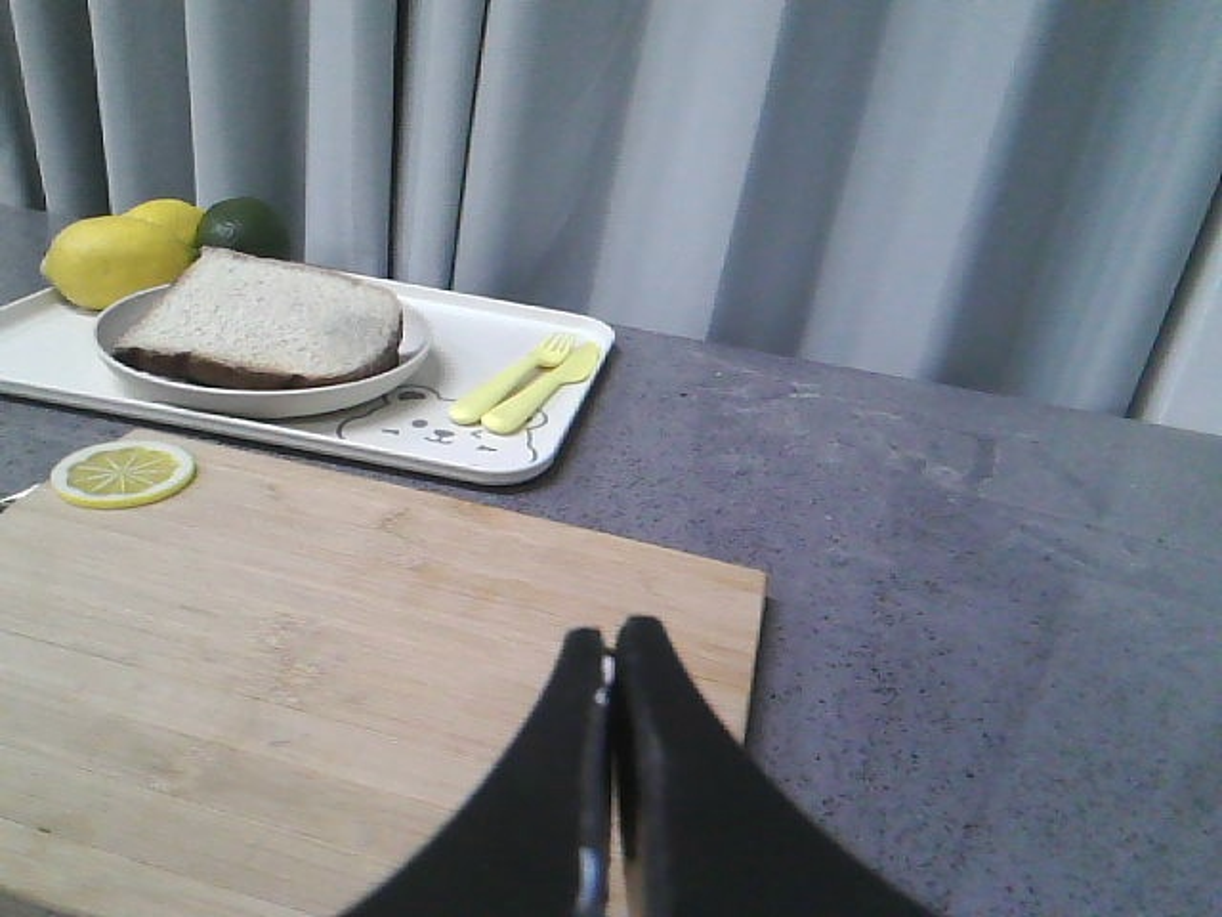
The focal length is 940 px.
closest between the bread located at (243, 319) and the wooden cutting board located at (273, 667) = the wooden cutting board
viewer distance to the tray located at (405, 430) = 54.3 centimetres
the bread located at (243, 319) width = 13.8 centimetres
